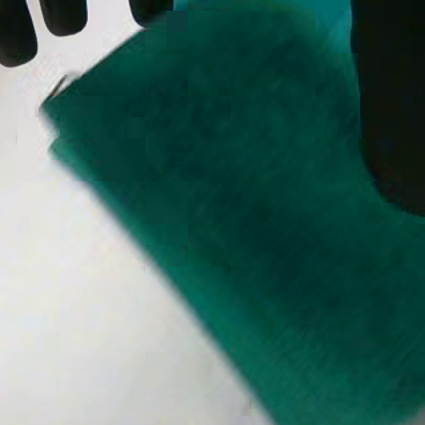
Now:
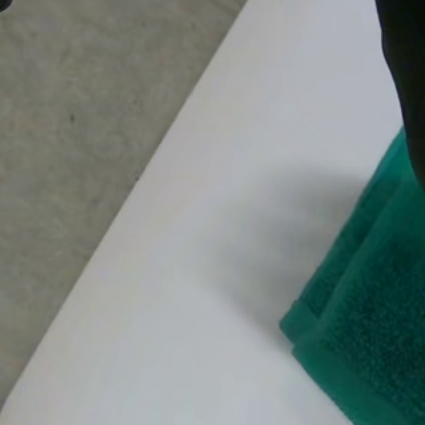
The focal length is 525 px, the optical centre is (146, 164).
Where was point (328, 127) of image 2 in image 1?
[96, 44]
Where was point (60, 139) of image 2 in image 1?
out of view
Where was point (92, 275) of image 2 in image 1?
out of view
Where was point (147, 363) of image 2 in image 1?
out of view
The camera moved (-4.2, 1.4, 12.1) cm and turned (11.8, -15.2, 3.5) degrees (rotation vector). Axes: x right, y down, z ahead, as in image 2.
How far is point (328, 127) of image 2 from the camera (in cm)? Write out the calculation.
In image 1: (96, 44)
Lens distortion: small
With the camera's turn undone = (96, 44) rotated by (-11.8, 15.2, -3.5) degrees = (232, 153)
Parallax in x = 232 - 328 = -96 px
Pixels from centre = 232 - 146 = 86 px
Depth = (focal length * move right - pixels from centre * move ahead) / parallax = (525 * (-4.2) - 86 * 12.1) / (-96) = (-2205 - 1040.6) / (-96) = -3245.6 / (-96) = 33.8 cm
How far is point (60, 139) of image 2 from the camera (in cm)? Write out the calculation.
In image 1: out of view, so can't triangulate
Depth by eye: about 57.2 cm
